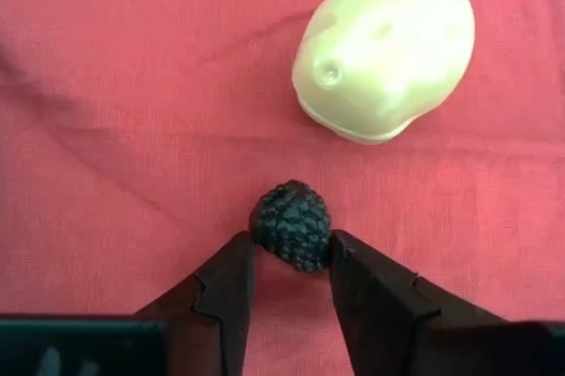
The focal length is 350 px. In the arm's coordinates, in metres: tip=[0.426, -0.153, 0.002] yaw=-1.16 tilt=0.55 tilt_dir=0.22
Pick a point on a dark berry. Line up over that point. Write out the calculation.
Dark berry: at (290, 225)
Spot straight below the gripper: (282, 247)
Offset right in the image ≈ 0.001 m
Offset up in the image ≈ 0.006 m
Image right, in the arm's axes = (cos(yaw), sin(yaw)) = (cos(-1.16), sin(-1.16)) = (0.399, -0.917)
Image up, in the arm's axes = (-sin(yaw), cos(yaw)) = (0.917, 0.399)
Move = offset right × image right + offset up × image up = 0.001 × (0.399, -0.917) + 0.006 × (0.917, 0.399) = (0.006, 0.001) m
Target = tip + move = (0.426, -0.153) + (0.006, 0.001) = (0.432, -0.152) m
Distance to move = √(0.006² + 0.001²) = 0.006 m
Lined up before moving (within 0.02 m)? 0.006 < 0.02, so yes
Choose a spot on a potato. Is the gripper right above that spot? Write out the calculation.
Potato: at (384, 60)
Spot straight below the gripper: (282, 247)
Offset right in the image ≈ 0.022 m
Offset up in the image ≈ 0.047 m
Image right, in the arm's axes = (cos(yaw), sin(yaw)) = (cos(-1.16), sin(-1.16)) = (0.399, -0.917)
Image up, in the arm's axes = (-sin(yaw), cos(yaw)) = (0.917, 0.399)
Move = offset right × image right + offset up × image up = 0.022 × (0.399, -0.917) + 0.047 × (0.917, 0.399) = (0.052, -0.001) m
Target = tip + move = (0.426, -0.153) + (0.052, -0.001) = (0.478, -0.154) m
Distance to move = √(0.052² + (-0.001)²) = 0.052 m
Lined up (within 0.02 m)? 0.052 ≥ 0.02, so no
